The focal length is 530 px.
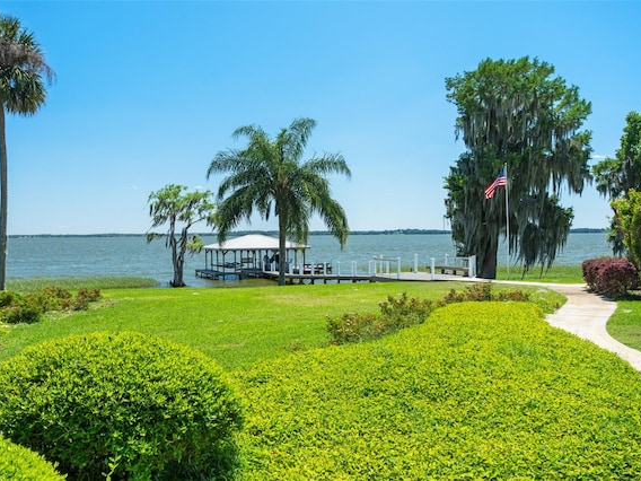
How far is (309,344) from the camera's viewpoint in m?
7.89

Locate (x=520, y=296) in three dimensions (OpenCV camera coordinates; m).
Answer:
(4.40, 1.23, 11.66)

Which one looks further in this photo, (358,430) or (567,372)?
(567,372)

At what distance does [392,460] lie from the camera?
136 inches

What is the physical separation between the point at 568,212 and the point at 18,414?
26.2 meters

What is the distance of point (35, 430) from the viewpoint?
2990 millimetres

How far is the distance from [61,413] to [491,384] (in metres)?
3.49

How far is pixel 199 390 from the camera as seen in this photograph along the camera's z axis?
3.29 m

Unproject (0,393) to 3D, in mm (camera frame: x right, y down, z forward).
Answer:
(-1872, 894, 3109)

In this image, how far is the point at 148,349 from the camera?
11.5ft

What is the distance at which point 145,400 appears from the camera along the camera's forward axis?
307 centimetres

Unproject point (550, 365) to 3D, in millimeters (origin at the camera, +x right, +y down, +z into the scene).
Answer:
(2323, 1262, 5366)

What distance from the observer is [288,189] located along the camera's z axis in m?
24.4

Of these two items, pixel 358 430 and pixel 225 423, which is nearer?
pixel 225 423

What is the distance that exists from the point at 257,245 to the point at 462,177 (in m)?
14.0

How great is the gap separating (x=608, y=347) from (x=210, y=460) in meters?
6.36

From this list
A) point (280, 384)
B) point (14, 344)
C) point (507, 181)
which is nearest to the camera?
point (280, 384)

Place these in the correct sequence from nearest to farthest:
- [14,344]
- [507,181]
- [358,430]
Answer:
[358,430]
[14,344]
[507,181]

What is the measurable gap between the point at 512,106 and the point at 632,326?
675 inches

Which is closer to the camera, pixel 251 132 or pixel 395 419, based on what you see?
pixel 395 419

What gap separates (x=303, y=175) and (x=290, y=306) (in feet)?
40.1

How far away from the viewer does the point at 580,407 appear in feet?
13.9

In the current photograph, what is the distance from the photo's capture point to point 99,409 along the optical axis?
9.77 feet
